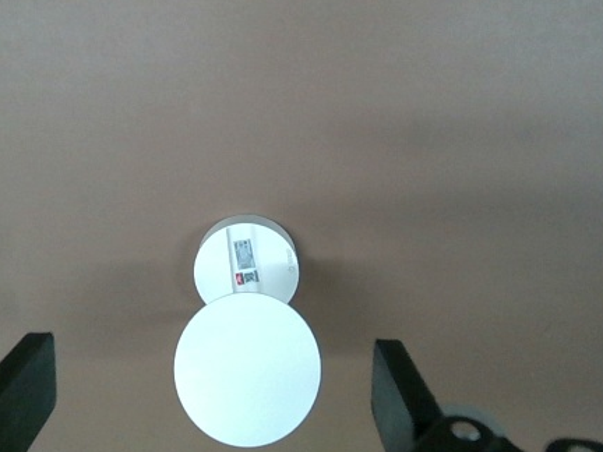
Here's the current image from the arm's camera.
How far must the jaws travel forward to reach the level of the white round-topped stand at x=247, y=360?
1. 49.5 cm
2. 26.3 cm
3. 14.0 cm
2
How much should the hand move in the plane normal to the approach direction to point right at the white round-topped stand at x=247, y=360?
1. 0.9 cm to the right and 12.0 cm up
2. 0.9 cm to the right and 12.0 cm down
2
